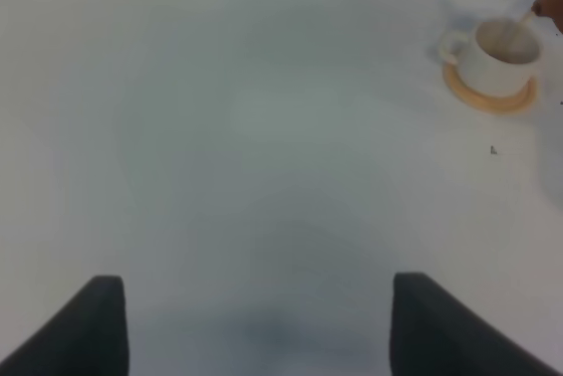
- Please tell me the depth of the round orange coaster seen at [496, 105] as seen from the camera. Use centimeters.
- Depth: 47.8 centimeters.
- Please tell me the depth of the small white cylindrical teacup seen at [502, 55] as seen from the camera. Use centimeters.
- Depth: 48.5 centimeters.
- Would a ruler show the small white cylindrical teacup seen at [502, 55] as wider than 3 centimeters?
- Yes
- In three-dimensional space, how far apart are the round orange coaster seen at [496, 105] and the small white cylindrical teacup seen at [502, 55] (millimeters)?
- roughly 40 millimeters
